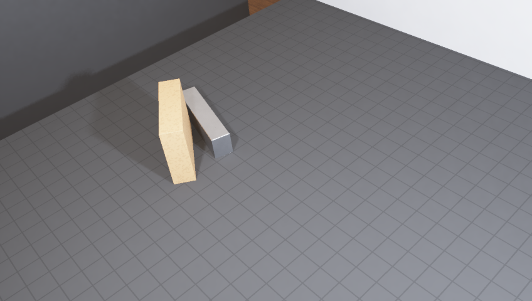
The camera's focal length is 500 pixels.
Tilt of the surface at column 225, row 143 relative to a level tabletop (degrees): 90
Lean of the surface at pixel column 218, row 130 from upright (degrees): 90
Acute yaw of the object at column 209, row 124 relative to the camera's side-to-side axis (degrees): 63
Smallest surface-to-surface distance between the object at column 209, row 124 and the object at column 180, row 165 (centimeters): 0.4
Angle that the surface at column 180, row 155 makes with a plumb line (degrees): 0
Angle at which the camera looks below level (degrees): 42
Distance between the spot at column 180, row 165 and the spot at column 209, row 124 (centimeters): 10.3
